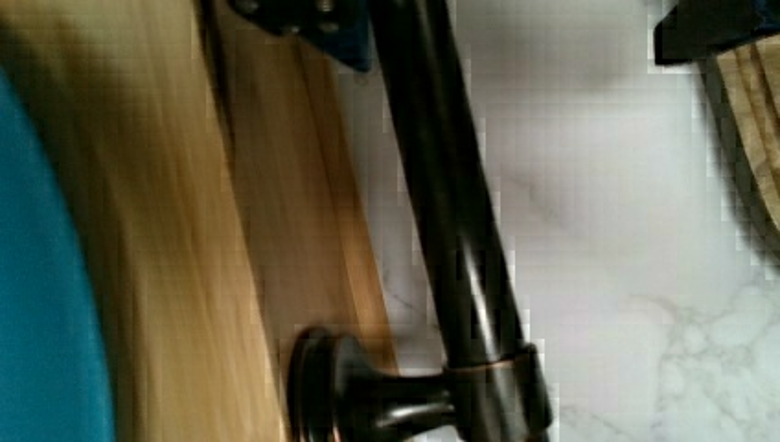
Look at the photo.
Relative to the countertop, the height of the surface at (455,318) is 3.5 in.
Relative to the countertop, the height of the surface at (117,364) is 5.2 in.
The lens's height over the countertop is 9.3 in.
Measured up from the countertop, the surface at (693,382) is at 0.0 in.
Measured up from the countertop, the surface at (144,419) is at 5.2 in.
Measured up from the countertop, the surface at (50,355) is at 5.7 in.
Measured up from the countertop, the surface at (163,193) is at 5.1 in.
